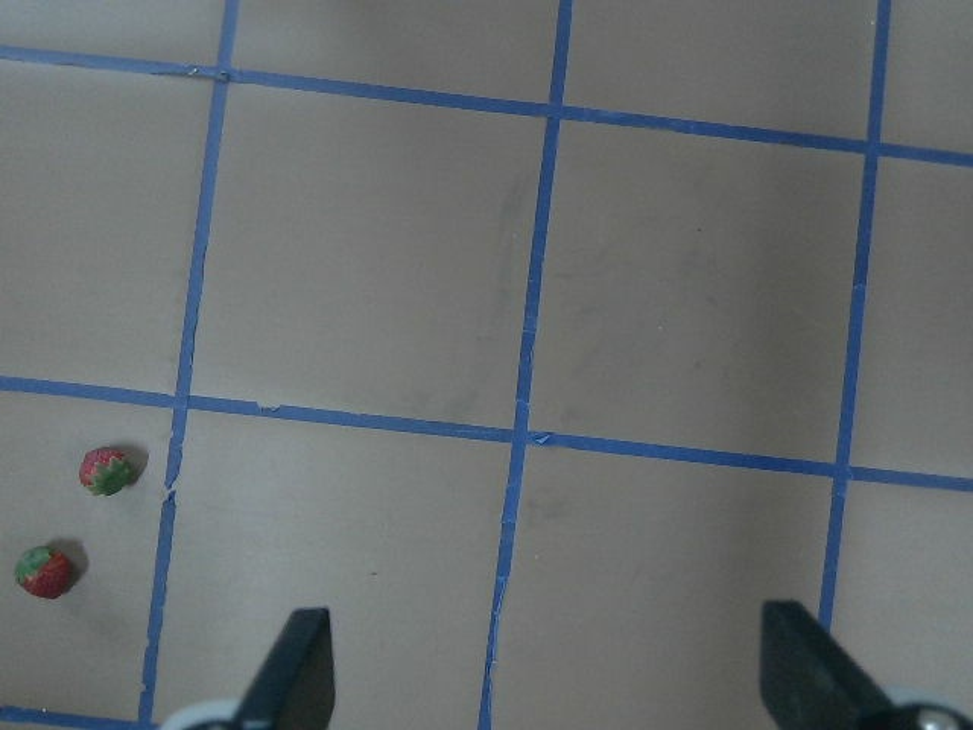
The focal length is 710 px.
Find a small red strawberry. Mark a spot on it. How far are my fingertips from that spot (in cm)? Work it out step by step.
Where the fingertips would meet: at (542, 621), depth ≈ 16.0 cm
Small red strawberry: at (41, 571), depth ≈ 47.6 cm
Forward = object depth - fingertip depth = 47.6 - 16.0 = 31.6 cm
Right of the fingertips ≈ -31.5 cm
Down from the fingertips ≈ 8.0 cm
Distance = √(forward² + right² + down²) = √(31.6² + (-31.5)² + 8.0²) = 45.3 cm
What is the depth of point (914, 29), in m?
0.512
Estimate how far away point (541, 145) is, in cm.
50.8
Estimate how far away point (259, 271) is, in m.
0.504
